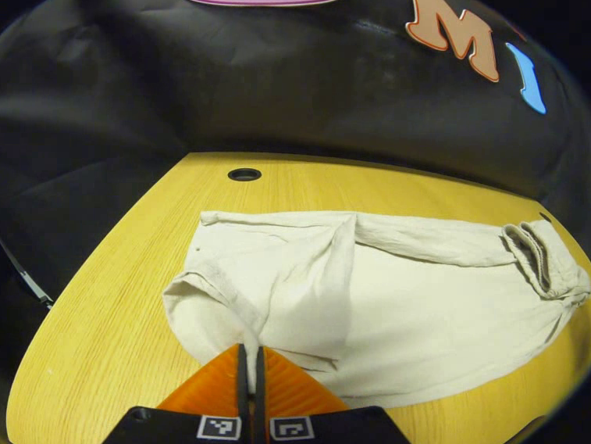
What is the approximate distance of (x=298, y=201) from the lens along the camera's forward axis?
0.335 meters

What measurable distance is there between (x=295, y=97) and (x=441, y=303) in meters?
0.393

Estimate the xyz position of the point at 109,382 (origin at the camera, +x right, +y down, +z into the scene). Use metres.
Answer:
(-0.113, 0.114, 0.092)

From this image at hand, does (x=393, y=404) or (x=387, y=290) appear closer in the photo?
(x=393, y=404)

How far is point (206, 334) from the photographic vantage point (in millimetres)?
133

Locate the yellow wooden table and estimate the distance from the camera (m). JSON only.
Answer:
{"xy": [108, 333], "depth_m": 0.125}

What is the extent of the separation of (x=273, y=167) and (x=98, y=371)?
1.387 feet

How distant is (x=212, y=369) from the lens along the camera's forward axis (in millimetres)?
94

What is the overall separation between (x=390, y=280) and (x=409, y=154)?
39.5 centimetres

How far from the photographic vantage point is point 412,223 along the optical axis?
273 mm

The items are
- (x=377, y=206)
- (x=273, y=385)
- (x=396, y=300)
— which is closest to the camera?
(x=273, y=385)

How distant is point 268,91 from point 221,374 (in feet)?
1.405

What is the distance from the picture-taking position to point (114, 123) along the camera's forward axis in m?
0.336

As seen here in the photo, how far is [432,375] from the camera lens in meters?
0.118

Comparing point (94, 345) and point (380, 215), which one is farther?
point (380, 215)

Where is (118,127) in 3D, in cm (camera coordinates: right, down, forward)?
(-31.4, -21.1, 34.7)

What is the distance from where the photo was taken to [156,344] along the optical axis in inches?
5.09

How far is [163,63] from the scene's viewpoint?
0.291 metres
